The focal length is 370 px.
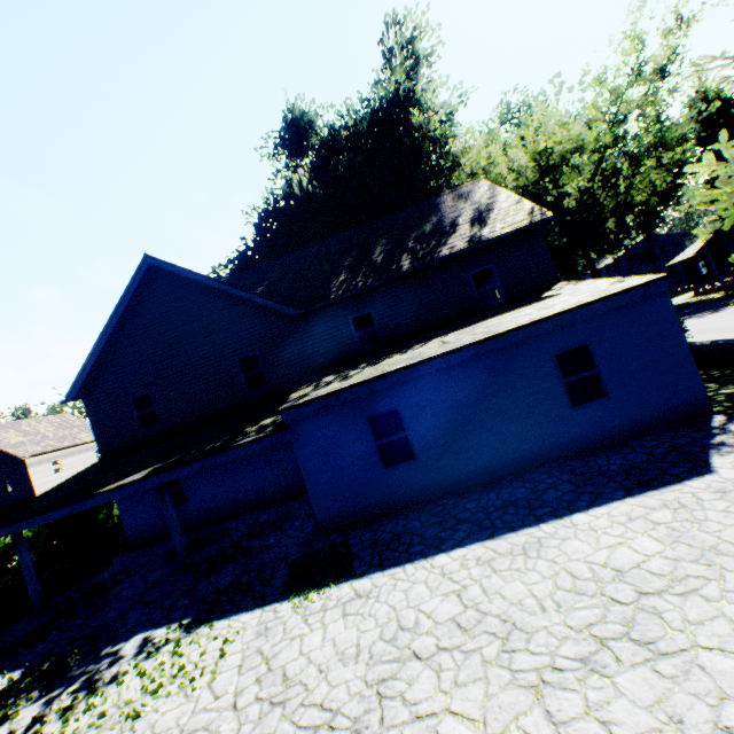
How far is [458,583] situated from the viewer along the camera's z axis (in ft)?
18.7

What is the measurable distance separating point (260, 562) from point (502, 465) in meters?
6.59

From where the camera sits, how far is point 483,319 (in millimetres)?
12078

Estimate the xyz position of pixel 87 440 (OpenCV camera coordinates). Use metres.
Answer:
(-29.77, 7.89, 39.12)

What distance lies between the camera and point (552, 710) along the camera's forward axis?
3408 mm

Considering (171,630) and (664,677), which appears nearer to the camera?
(664,677)

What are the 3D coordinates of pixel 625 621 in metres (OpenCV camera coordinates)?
(2.86, 2.81, 4.06)

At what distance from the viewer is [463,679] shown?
404cm

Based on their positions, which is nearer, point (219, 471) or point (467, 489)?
point (467, 489)

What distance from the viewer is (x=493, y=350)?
9383 mm

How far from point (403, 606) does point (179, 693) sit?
353 cm

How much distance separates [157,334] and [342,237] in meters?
10.1

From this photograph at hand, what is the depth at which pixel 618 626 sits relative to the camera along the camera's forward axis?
4.02m

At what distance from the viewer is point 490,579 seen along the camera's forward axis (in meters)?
5.53

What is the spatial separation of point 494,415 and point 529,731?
262 inches

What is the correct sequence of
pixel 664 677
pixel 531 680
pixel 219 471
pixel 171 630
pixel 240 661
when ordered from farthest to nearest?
pixel 219 471 → pixel 171 630 → pixel 240 661 → pixel 531 680 → pixel 664 677

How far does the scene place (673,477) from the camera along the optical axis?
6.54 m

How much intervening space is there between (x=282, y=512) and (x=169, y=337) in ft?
28.6

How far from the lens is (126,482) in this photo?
10.2m

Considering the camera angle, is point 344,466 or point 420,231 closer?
point 344,466

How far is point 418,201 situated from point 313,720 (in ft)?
91.2

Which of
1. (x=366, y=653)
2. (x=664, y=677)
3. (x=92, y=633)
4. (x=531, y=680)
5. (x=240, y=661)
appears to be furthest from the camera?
(x=92, y=633)

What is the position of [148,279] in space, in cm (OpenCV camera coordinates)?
(-930, -373, 1562)
